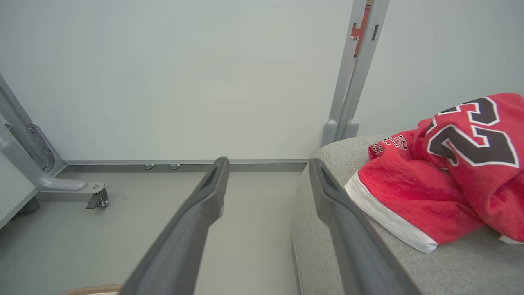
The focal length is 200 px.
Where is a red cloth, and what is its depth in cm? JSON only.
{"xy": [443, 174], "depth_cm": 19.1}
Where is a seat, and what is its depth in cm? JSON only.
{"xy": [473, 265], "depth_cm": 17.1}
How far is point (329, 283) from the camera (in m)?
0.237
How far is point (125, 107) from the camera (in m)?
0.585
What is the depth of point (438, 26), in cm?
47.2
